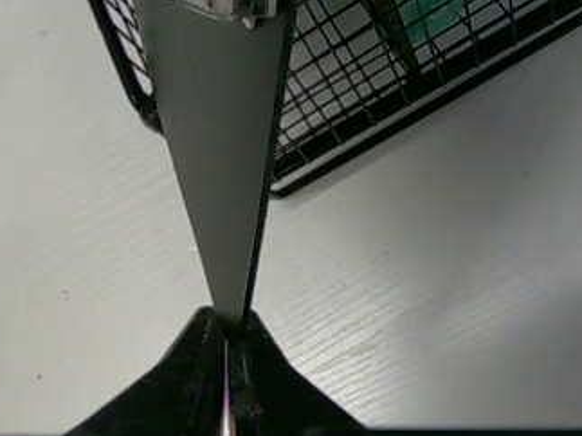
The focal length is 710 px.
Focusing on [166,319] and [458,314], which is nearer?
[458,314]

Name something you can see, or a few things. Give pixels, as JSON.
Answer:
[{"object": "clipboard", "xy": [224, 121]}]

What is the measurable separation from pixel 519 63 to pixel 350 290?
0.108 metres

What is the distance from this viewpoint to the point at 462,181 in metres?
0.276

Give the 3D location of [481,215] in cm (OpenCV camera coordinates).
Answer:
(7.1, -0.1, 27.3)

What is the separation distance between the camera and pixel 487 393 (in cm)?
26.2

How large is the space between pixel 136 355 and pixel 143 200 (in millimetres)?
68

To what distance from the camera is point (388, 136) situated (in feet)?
0.937

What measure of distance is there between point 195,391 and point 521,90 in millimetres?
218

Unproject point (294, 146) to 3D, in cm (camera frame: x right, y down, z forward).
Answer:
(0.1, -2.7, 27.1)

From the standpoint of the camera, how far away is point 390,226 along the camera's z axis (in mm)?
281

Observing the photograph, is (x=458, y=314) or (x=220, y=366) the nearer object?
(x=220, y=366)

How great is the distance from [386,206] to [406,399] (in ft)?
0.242

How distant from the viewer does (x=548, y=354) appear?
259mm

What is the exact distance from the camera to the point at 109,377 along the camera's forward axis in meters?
0.304

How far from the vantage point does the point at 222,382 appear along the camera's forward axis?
104 millimetres

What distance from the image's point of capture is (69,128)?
13.01 inches

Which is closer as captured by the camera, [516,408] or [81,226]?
[516,408]
